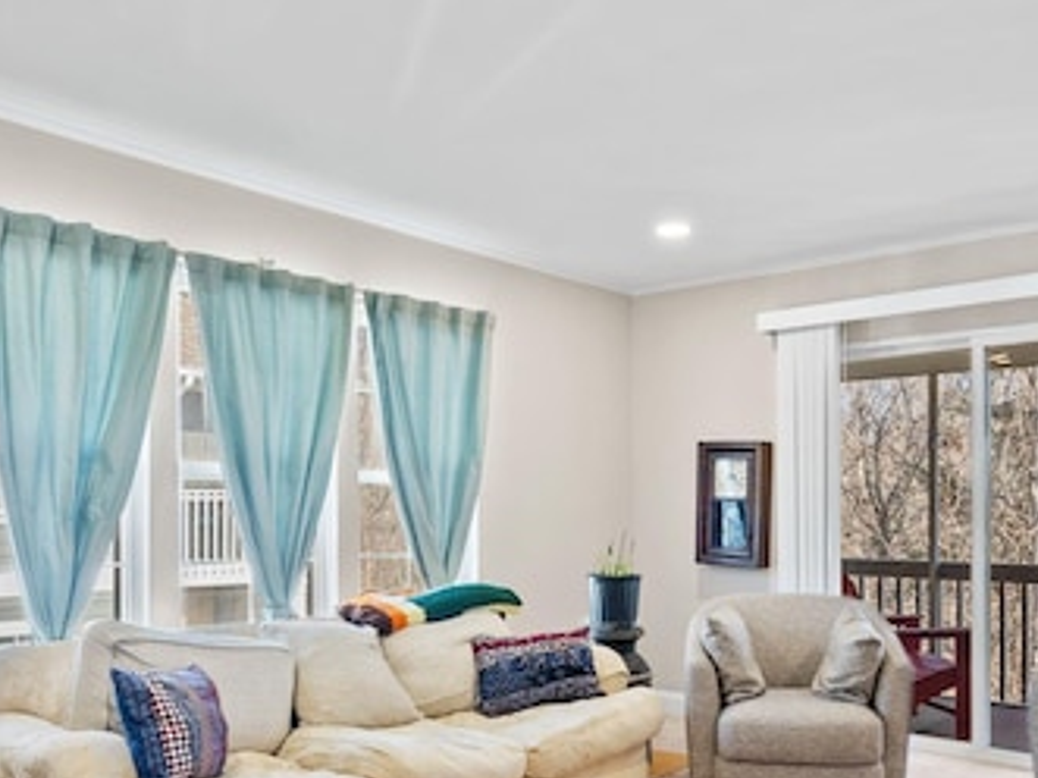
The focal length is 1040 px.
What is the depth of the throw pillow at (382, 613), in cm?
404.7
